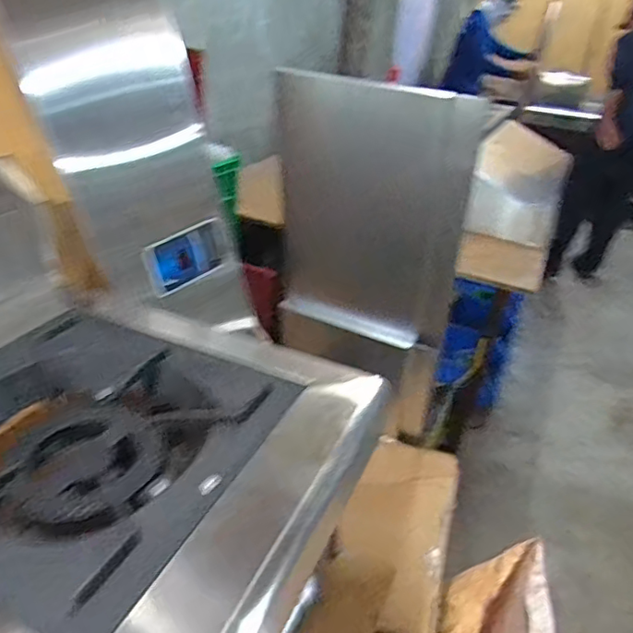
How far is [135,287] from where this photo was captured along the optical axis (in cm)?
73.6

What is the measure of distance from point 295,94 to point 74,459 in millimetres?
648

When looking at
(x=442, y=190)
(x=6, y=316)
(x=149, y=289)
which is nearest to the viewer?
(x=6, y=316)

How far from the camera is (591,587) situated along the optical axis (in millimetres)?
1602

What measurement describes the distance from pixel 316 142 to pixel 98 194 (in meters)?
0.384

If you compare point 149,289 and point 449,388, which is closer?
point 149,289

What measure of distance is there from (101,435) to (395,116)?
60.3 cm

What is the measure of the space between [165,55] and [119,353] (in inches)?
15.19

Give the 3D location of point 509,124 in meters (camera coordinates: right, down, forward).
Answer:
(0.908, -0.904, 2.645)

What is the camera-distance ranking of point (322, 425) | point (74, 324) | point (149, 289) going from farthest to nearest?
point (149, 289) > point (74, 324) > point (322, 425)

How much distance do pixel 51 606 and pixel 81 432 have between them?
195 millimetres

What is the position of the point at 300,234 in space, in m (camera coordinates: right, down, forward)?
(-0.029, -0.148, 1.018)

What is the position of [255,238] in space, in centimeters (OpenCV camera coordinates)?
(-20.9, -26.6, 191.9)

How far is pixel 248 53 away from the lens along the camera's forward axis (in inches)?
86.59

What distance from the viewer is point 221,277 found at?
0.855m

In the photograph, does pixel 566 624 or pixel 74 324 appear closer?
pixel 74 324

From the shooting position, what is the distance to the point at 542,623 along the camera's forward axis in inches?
38.54

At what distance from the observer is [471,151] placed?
831 millimetres

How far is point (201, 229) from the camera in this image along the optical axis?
0.795m

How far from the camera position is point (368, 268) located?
1004 millimetres

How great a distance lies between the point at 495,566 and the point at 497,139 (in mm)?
2161

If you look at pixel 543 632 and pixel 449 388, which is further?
pixel 449 388

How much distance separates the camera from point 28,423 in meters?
0.509
